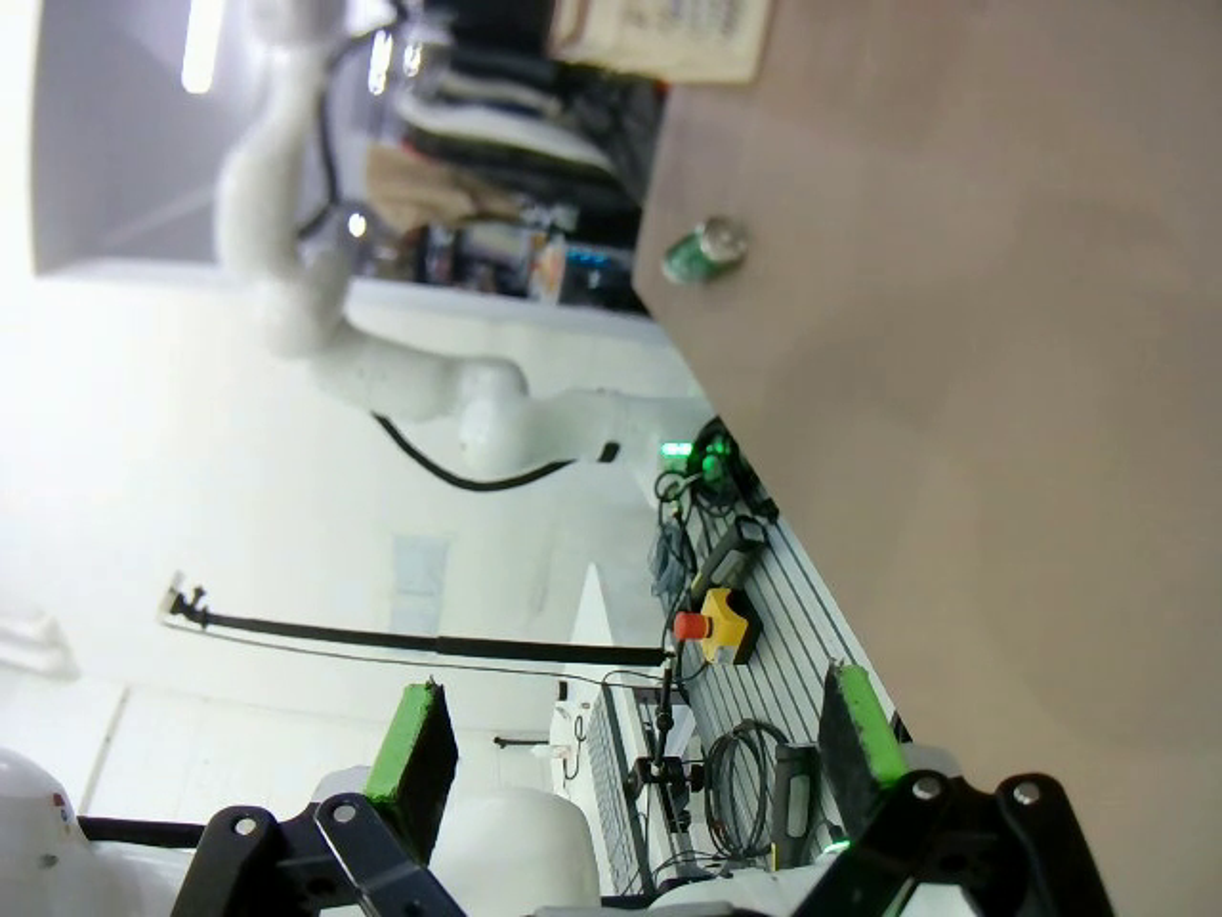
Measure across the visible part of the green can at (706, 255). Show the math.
Actual size ~ 5.6 cm
Edges: (691, 232), (720, 275)
Size in the image = sqrt((720 - 691)**2 + (275 - 232)**2) = 52 px
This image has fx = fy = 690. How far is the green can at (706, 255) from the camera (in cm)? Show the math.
Distance from the camera = focal length * actual size / size in the image = 690 * 5.6 / 52 = 74.3 cm
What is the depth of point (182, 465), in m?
1.83
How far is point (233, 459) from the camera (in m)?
1.86
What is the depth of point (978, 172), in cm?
34.0
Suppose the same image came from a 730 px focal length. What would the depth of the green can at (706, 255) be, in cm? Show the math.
Distance from the camera = focal length * actual size / size in the image = 730 * 5.6 / 52 = 78.6 cm
